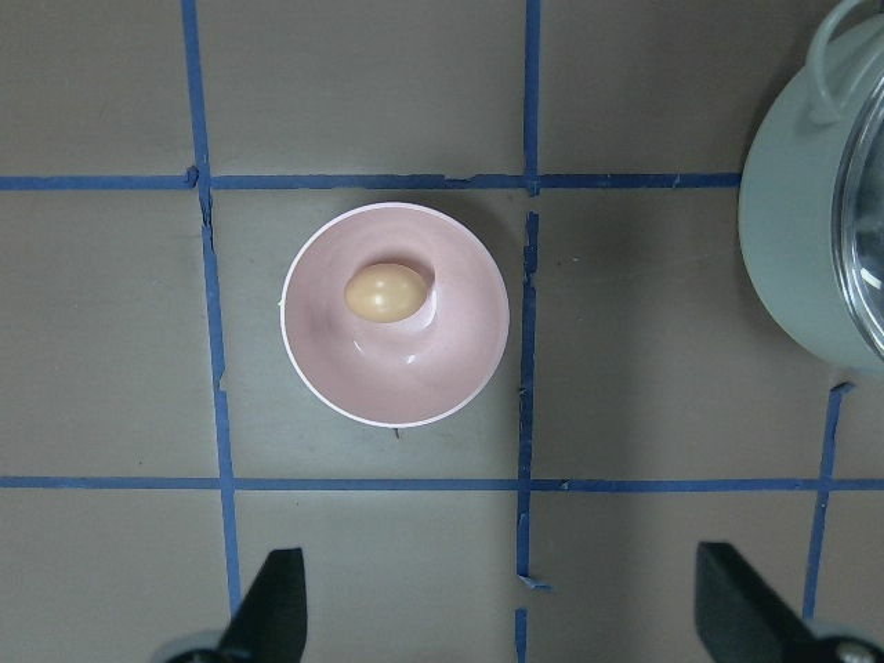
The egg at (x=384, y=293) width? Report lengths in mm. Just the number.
57

